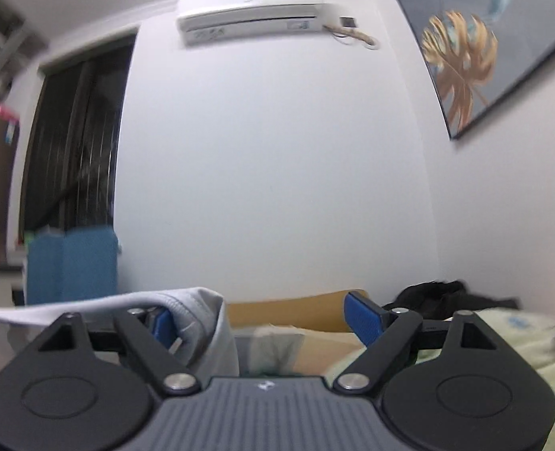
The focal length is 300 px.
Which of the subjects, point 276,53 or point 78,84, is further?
point 78,84

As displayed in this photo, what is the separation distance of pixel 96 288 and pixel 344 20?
1.881 m

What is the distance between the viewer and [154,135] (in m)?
1.352

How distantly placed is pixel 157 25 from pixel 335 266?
1.757 m

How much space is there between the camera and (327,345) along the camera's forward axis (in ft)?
2.632

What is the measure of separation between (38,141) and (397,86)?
229.7cm

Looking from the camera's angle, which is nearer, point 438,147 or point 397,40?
point 438,147

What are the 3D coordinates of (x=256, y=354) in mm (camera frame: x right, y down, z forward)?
(-59, 365, 787)

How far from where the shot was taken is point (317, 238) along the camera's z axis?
4.161 feet

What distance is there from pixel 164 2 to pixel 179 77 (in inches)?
29.00

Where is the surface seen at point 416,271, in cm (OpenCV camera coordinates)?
(63.0, 20.6, 123.0)

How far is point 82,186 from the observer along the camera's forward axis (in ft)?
4.800

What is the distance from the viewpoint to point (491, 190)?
79.3cm

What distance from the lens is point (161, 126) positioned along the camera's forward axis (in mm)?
1356

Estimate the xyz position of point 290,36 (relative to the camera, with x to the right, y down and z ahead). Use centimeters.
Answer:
(8.1, -103.7, 139.0)

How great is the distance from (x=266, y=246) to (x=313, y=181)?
1.157ft

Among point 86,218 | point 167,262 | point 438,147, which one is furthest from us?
point 86,218

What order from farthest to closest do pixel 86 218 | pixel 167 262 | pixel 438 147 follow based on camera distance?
pixel 86 218 > pixel 167 262 > pixel 438 147

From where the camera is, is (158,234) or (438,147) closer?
(438,147)

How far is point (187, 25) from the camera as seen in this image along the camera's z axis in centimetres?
129.8

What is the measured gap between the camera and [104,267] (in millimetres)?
1068

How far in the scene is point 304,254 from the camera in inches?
49.59
